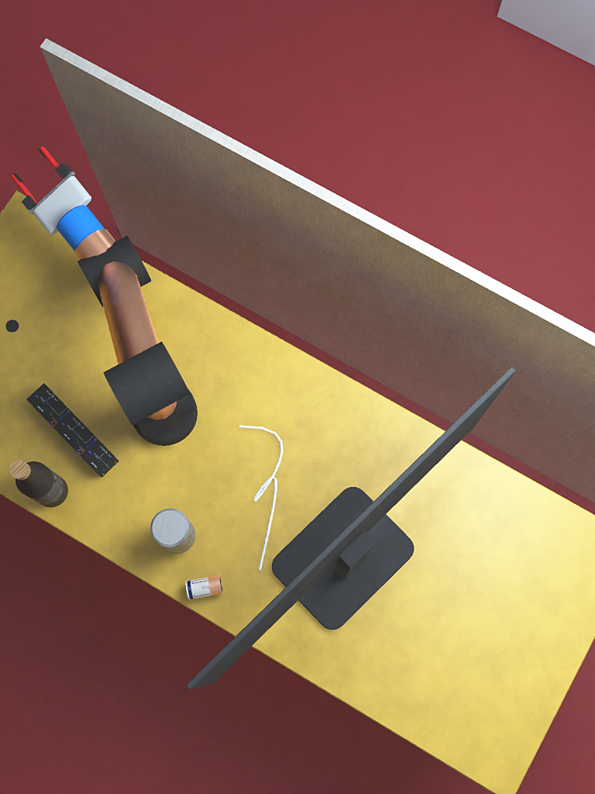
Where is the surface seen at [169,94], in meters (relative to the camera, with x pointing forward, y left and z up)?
(2.873, 0.347, 0.820)

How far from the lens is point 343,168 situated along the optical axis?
281.8 centimetres

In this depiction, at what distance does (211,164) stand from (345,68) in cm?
107.3

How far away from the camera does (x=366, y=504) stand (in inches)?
75.47

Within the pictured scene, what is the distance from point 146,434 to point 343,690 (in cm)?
56.3

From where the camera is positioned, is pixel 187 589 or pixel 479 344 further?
pixel 479 344

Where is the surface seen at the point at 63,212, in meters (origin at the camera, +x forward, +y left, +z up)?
(1.910, 0.421, 0.331)

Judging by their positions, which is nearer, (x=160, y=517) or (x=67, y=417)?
(x=160, y=517)

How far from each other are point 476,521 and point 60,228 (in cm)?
91.6

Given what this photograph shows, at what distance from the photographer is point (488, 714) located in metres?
1.838

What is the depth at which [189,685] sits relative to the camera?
1.363 m

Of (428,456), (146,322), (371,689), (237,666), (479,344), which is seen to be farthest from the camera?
(237,666)

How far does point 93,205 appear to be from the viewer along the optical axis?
2797 mm

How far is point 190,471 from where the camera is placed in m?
1.943

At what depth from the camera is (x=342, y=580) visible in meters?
1.885

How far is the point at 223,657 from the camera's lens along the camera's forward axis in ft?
4.520

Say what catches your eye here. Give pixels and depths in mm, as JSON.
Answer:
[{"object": "battery", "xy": [204, 587], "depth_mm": 1861}]

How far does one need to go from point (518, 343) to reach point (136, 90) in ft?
2.702
